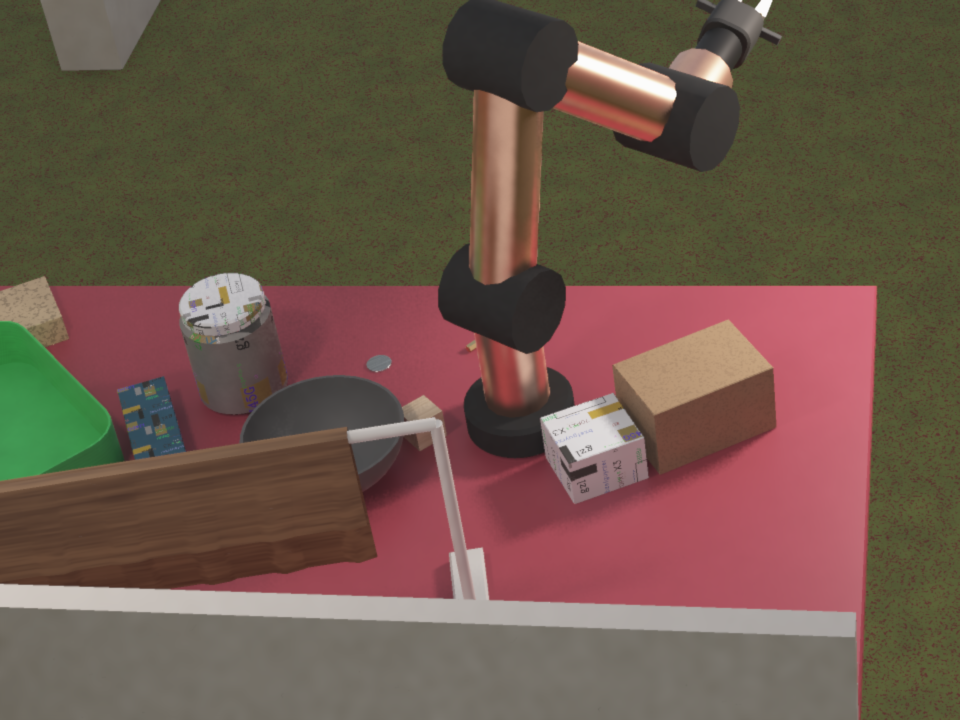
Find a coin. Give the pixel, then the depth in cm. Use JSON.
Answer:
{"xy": [379, 363], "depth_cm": 205.0}

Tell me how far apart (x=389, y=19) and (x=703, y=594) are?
8.323 feet

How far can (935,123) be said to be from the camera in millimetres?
3581

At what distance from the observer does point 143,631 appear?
132.7 cm

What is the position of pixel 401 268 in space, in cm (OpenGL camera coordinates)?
(-13.1, 15.3, -346.1)

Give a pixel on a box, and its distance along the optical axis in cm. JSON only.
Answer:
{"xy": [697, 395], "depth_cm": 184.2}

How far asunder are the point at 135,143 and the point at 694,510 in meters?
2.27

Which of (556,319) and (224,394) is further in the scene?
(224,394)

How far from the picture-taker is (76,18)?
4027mm

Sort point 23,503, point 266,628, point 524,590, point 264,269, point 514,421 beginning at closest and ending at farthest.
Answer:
point 266,628
point 23,503
point 524,590
point 514,421
point 264,269

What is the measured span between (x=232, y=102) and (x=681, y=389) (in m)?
2.25

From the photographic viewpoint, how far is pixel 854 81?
12.191 feet

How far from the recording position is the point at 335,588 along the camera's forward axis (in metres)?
1.82

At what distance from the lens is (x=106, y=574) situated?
5.602 ft

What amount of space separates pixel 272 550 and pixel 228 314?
12.97 inches

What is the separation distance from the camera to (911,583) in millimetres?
2763

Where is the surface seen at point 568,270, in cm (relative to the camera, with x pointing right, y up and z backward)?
(14.5, 14.7, -339.6)

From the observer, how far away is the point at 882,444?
117.25 inches

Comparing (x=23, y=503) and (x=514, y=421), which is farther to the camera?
(x=514, y=421)
